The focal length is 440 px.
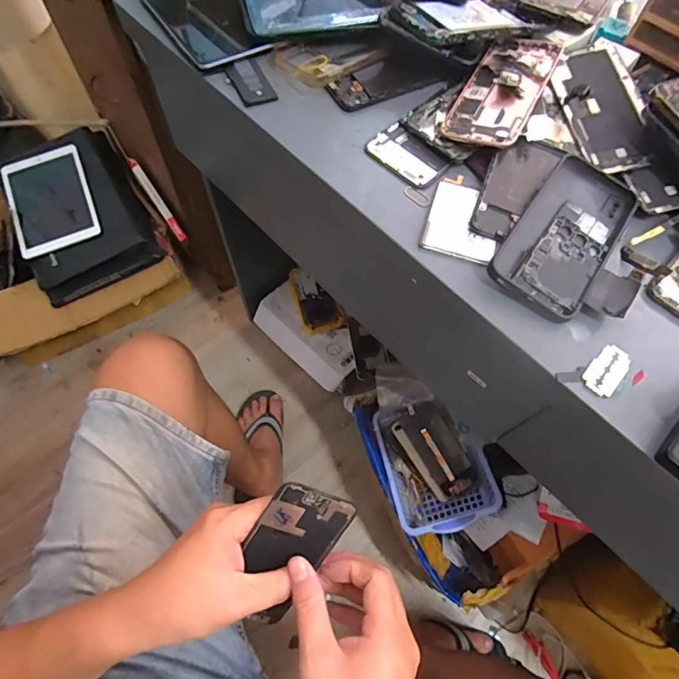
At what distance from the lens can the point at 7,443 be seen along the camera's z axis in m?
0.984

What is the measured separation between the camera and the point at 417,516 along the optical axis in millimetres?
761

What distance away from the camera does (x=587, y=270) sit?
33.7 centimetres

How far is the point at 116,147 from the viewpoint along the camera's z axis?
3.335ft

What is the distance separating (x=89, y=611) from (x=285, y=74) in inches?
18.99

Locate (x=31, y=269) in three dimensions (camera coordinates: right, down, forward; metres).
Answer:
(-0.662, -0.151, 0.950)

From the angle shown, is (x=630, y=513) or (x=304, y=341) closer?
(x=630, y=513)

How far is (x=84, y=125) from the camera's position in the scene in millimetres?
1016

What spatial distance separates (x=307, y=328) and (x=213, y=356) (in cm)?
25.0

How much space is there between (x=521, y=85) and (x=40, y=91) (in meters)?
1.176

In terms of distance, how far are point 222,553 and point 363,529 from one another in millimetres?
675

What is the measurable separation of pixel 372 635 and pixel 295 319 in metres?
0.774

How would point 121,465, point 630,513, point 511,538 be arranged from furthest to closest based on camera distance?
point 511,538 → point 630,513 → point 121,465

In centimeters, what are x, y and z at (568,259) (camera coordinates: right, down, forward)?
(17.5, -6.1, 33.7)

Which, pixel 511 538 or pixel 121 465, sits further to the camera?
pixel 511 538

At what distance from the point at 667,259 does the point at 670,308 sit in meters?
0.044

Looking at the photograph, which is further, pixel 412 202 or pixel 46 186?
pixel 46 186

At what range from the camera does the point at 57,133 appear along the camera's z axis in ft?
3.576

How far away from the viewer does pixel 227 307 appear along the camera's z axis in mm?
1158

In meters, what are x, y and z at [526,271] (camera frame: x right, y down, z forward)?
(0.139, -0.051, 0.328)

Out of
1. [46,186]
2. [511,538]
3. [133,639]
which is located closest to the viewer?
[133,639]

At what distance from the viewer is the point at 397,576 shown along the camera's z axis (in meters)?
0.896

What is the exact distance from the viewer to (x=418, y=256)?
1.162ft
